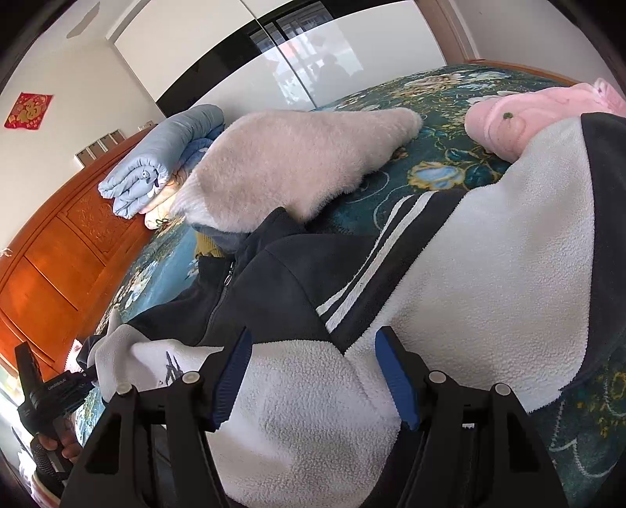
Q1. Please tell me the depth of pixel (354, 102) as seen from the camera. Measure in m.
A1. Roughly 0.856 m.

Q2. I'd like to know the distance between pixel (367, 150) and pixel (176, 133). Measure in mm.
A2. My estimate is 989 mm.

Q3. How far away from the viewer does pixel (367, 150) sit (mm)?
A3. That's 259 mm.

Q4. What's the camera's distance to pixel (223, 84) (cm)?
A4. The depth is 128.3 cm.

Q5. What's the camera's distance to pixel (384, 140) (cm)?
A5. Depth: 27.6 cm.

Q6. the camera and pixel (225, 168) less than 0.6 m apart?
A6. Yes

